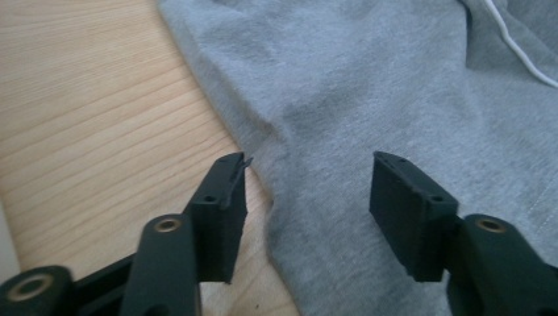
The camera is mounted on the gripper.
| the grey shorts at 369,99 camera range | 5.9 in |
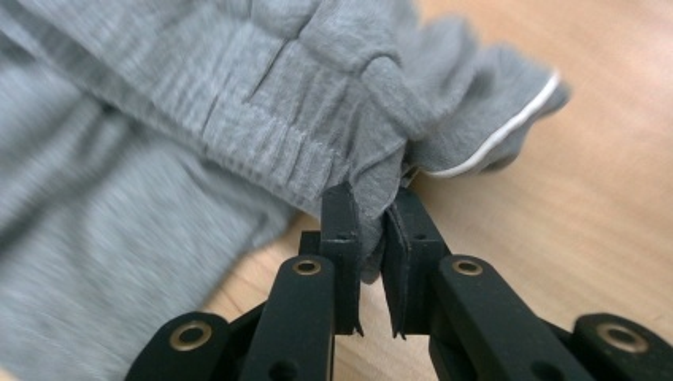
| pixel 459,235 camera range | 5.7 in |
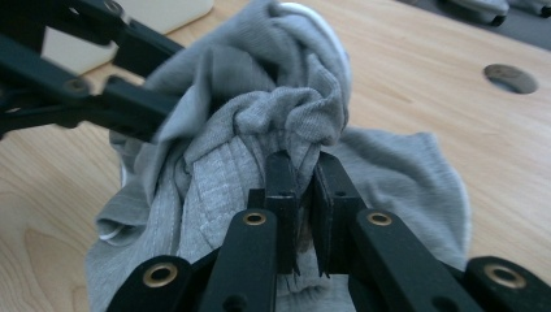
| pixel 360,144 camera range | 7.4 in |
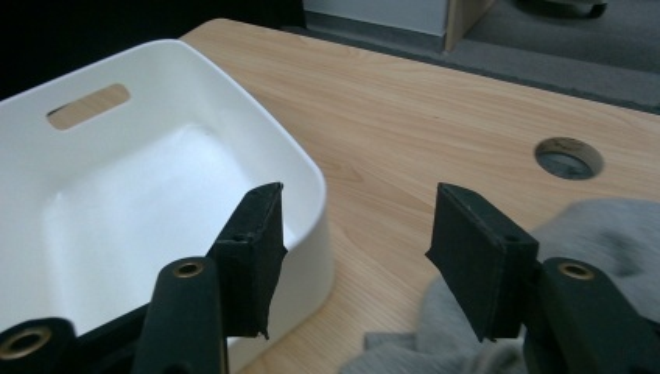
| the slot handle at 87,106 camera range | 17.3 in |
